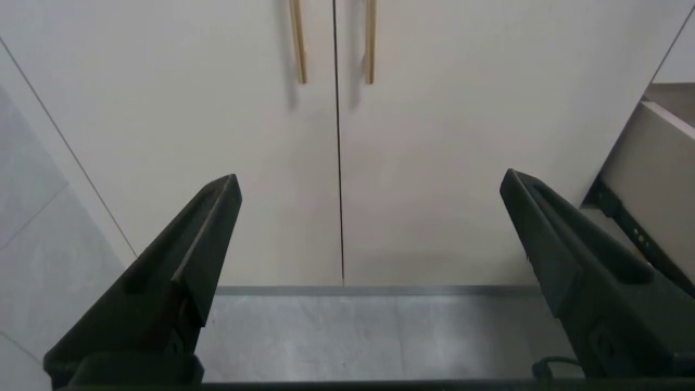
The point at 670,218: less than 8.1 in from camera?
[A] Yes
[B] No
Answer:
[B]
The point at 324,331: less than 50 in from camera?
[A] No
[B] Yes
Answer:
[B]
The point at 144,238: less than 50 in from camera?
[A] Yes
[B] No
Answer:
[A]
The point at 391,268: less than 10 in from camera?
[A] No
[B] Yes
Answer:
[A]
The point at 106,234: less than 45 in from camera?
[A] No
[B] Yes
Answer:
[B]
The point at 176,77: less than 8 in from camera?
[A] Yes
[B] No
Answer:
[B]
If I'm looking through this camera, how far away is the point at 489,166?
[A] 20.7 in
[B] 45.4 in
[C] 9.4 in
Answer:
[A]
